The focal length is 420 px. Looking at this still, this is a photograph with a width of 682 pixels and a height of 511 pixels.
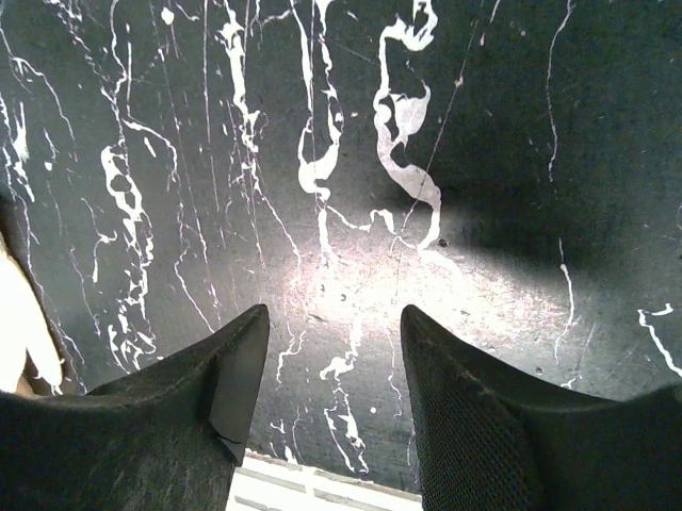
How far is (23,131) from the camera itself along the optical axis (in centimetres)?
26.0

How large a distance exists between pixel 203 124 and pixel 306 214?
0.226 ft

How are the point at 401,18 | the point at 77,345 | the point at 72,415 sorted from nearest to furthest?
the point at 72,415 → the point at 401,18 → the point at 77,345

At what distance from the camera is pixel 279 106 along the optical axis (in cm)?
18.5

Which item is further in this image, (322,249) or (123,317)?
(123,317)

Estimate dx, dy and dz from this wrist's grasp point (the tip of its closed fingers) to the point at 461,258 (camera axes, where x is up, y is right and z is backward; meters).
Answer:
(0.020, 0.053, -0.026)

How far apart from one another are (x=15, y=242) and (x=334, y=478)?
0.929ft

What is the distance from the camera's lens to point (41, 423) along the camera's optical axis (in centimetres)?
4.0

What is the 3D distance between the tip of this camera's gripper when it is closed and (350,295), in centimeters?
5.5

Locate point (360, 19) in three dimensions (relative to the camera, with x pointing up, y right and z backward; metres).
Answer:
(0.093, 0.007, -0.160)

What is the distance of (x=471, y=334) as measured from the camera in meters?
0.185

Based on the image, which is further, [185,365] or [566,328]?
[566,328]

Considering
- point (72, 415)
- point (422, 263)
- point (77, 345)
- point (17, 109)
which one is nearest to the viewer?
point (72, 415)

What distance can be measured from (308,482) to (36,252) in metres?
0.251

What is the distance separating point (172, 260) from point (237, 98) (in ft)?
0.345

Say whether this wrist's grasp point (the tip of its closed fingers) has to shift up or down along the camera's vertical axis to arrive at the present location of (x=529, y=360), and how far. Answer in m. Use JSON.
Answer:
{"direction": "down", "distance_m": 0.023}

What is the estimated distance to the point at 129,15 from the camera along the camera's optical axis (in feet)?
0.659

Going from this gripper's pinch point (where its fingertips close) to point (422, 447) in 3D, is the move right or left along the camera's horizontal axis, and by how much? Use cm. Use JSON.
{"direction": "right", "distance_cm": 2.4}

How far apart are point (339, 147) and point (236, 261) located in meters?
0.087

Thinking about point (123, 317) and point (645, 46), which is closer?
point (645, 46)

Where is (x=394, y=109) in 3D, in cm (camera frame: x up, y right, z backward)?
(6.0, 2.1, -16.6)

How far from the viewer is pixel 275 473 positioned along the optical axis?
275mm

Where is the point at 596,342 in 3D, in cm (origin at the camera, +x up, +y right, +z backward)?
(-3.3, 10.1, -16.5)

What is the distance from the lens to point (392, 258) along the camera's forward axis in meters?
0.188

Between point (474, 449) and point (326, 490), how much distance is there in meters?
0.224

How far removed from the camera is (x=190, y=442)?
7.1 centimetres

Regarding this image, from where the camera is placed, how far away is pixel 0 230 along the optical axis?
1.009ft
